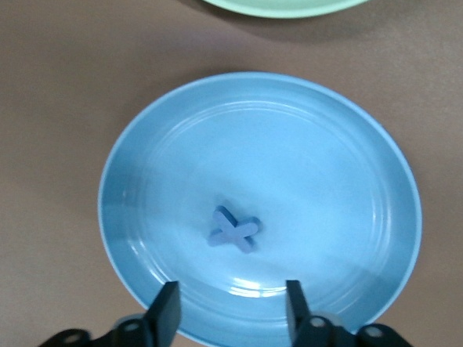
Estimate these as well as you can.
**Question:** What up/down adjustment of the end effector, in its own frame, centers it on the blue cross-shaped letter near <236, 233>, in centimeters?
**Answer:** up by 2cm

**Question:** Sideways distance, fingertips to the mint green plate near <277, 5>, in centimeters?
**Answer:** right by 2cm

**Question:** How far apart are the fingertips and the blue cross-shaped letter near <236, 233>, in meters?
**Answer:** 0.05m

